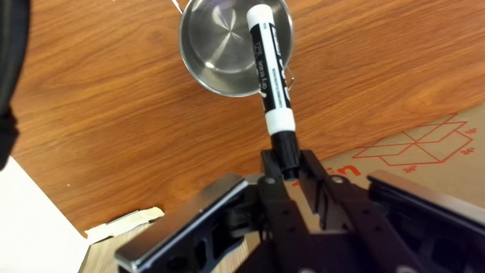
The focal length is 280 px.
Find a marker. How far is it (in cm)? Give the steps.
Location: (278, 112)
Edges: (260, 94), (287, 89)
Size in the image = √((287 − 260)² + (94 − 89)²) = 27 px
Actual size ≈ 1.7 cm
Depth = focal length × actual size / size in the image = 280 × 1.7 / 27 = 17.6 cm
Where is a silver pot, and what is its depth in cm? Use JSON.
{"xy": [214, 35], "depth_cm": 28.5}
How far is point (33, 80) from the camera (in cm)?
28.2
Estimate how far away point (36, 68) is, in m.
0.277
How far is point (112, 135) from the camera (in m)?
0.321
